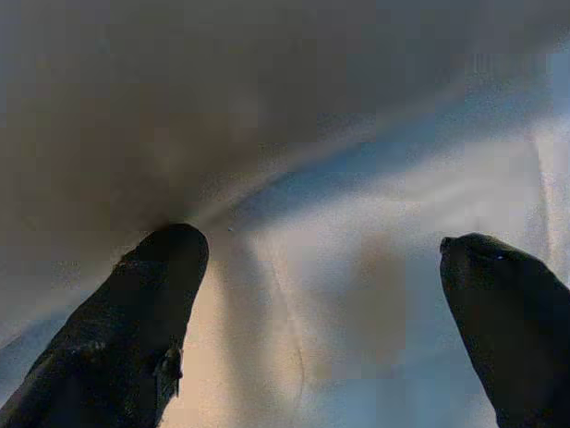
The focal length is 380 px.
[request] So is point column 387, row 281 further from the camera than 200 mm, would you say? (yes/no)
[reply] no
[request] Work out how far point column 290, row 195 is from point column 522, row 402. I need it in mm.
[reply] 79 mm
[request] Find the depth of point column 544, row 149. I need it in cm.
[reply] 12.7 cm
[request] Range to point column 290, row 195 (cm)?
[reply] 12.3 cm
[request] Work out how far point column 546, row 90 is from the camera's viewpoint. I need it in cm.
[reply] 12.8 cm
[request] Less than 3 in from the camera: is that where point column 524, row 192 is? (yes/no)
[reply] no
